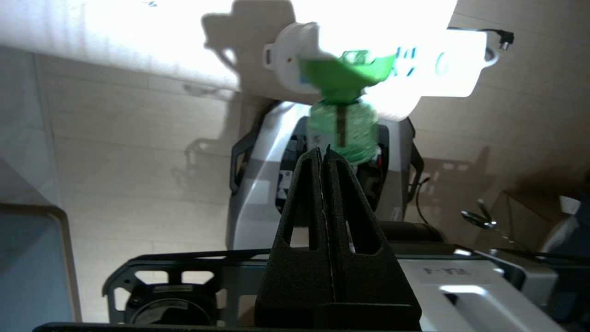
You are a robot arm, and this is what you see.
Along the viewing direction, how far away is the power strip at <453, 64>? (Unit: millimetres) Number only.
250

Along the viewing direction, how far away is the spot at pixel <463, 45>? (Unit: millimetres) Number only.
246

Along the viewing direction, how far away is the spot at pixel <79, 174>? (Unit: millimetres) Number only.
1056

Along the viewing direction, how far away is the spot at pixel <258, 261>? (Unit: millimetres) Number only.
353

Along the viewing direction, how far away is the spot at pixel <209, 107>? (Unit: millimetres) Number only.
1000

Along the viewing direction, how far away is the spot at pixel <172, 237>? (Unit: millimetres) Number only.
1211

